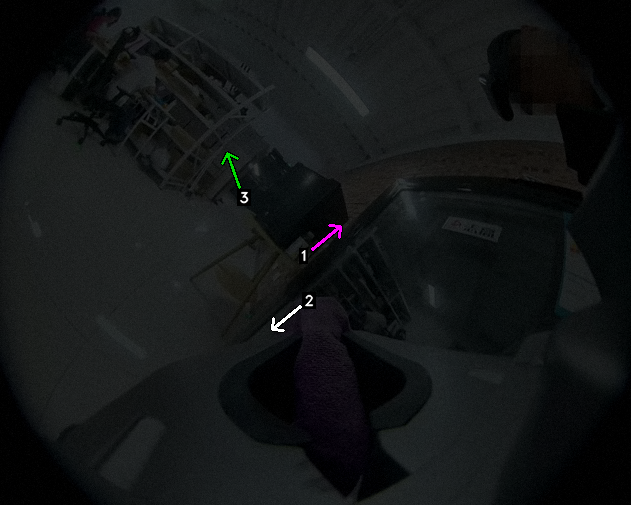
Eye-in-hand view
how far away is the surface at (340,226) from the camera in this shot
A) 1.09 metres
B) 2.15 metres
A
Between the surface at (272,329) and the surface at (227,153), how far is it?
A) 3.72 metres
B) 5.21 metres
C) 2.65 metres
A
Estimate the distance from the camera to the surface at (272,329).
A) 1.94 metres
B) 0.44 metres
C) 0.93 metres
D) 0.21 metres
D
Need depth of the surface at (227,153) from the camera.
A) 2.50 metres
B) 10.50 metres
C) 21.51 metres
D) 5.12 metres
A
